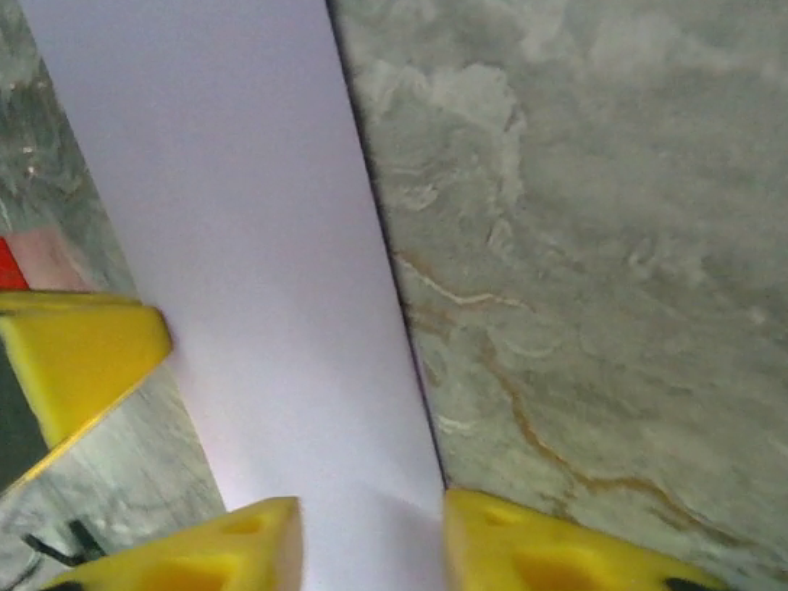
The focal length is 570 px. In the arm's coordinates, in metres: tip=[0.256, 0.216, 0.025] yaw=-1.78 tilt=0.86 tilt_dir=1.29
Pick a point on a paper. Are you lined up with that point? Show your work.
Paper: at (196, 70)
Going straight down, the gripper lands at: (423, 488)
Offset right in the picture ~ -0.059 m
Offset up in the picture ~ 0.069 m
Picture right, in the arm's axes = (cos(yaw), sin(yaw)) = (cos(-1.78), sin(-1.78)) = (-0.208, -0.978)
Picture up, in the arm's axes = (-sin(yaw), cos(yaw)) = (0.978, -0.208)
Move = offset right * picture right + offset up * picture up = -0.059 * (-0.208, -0.978) + 0.069 * (0.978, -0.208) = (0.080, 0.043) m
New position = tip + move = (0.256, 0.216) + (0.080, 0.043) = (0.336, 0.259) m
Distance to move = sqrt(0.080**2 + 0.043**2) = 0.091 m
Lined up (within 0.02 m)? 0.091 >= 0.02, so no
